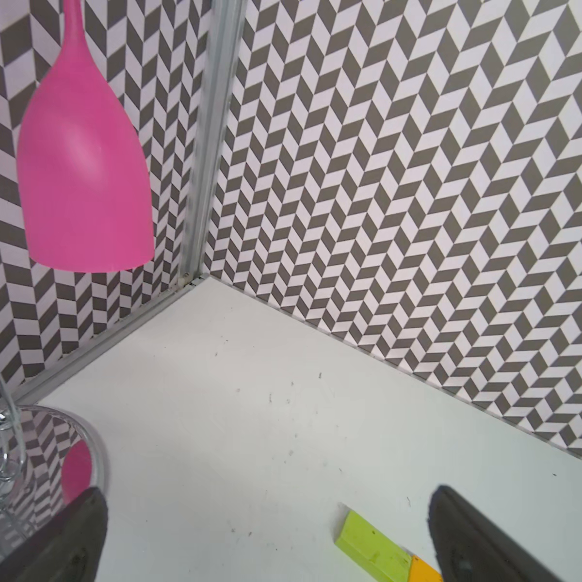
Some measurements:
Q1. What's the along-axis gap between the gripper tips and the green block (inches)? Format: JSON
A1. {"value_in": 4.3}

Q2. lateral offset of the green block from the gripper fingers (inches)? Format: JSON Count left as positive.
A2. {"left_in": -3.8}

Q3. From the hand camera, give the green block's vertical offset from the gripper centerline. (Unit: inches) Format: JSON Use signs: + is up.
A3. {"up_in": -8.4}

